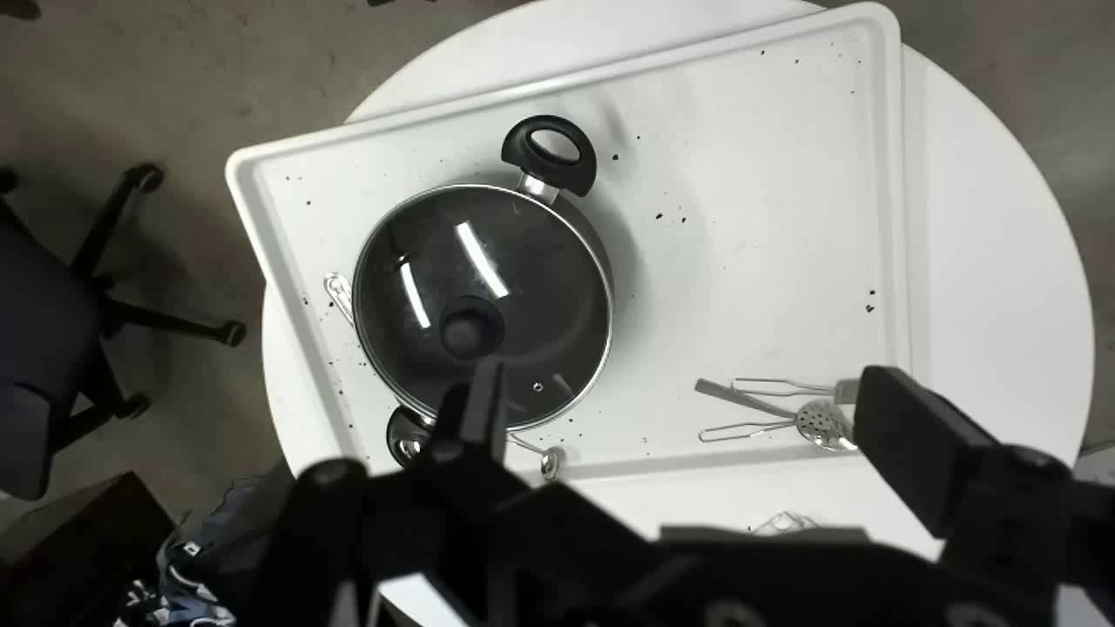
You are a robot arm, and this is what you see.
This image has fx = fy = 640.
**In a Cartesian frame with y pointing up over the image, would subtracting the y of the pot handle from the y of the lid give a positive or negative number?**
Negative

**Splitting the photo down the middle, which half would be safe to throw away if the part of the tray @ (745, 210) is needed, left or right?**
Left

